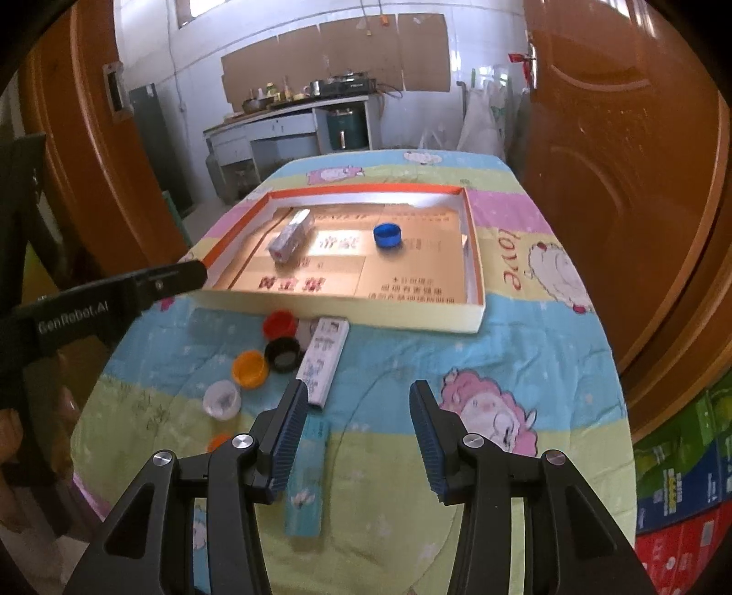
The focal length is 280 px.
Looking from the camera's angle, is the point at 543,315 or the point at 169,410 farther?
the point at 543,315

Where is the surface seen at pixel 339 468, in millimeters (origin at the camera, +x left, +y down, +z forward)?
(13, 97, 158)

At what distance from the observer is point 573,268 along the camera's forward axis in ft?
0.839

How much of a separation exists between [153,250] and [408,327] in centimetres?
36.3

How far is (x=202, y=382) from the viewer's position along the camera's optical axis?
0.215 m

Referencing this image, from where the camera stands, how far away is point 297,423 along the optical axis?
9.9 cm

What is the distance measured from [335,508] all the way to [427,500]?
55 mm

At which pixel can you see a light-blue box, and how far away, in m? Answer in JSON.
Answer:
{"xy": [308, 481], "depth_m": 0.146}

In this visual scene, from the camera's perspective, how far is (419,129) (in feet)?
5.514

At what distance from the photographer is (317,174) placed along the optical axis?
533 millimetres

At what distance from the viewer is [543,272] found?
25.6cm

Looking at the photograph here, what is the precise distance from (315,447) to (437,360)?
106mm

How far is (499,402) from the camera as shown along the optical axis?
0.568 ft

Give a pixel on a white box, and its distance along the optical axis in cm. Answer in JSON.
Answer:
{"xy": [323, 362], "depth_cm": 20.4}

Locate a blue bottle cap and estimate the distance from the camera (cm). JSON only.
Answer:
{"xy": [388, 235], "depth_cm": 30.7}

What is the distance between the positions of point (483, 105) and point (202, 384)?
1536 millimetres

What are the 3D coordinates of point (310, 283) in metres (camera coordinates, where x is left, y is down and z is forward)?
(0.050, -0.030, 0.281)

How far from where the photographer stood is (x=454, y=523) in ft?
0.408

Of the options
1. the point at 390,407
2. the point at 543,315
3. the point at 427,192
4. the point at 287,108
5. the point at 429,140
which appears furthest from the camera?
the point at 287,108

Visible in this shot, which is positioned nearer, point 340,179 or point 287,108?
point 340,179

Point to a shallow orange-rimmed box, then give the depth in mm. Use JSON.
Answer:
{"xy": [476, 256], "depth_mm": 237}

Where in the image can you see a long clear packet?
(292, 235)
